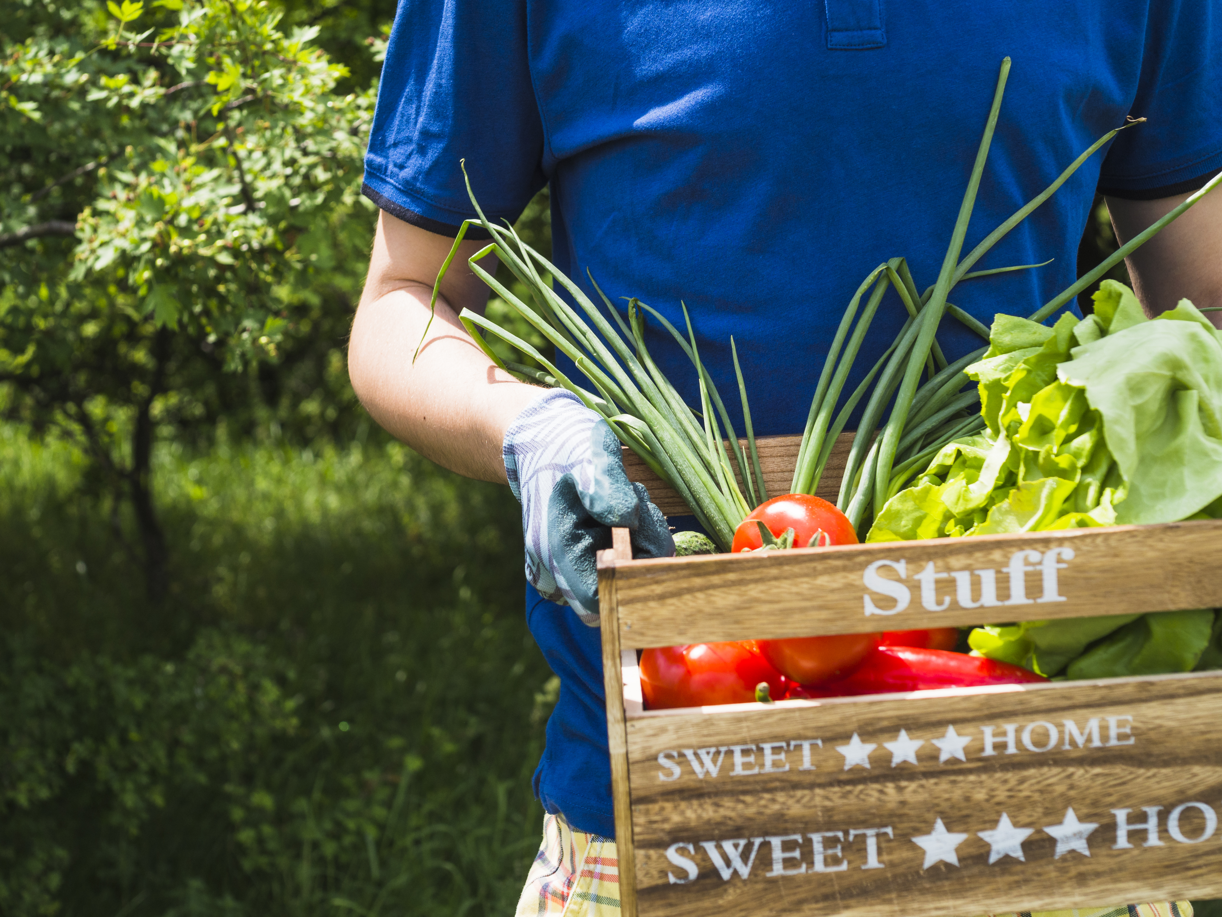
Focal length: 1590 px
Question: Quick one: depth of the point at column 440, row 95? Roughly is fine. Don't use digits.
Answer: One hundred twenty-nine centimetres

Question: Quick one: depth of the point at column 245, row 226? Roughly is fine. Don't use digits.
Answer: One hundred eighty-six centimetres

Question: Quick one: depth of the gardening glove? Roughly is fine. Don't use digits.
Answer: One hundred three centimetres

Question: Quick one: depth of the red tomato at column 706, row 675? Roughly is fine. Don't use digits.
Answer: One hundred four centimetres

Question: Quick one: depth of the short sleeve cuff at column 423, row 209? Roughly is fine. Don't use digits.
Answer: One hundred thirty centimetres

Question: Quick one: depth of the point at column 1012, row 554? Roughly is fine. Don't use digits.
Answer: Ninety-four centimetres

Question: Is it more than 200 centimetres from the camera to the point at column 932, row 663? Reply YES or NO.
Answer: NO

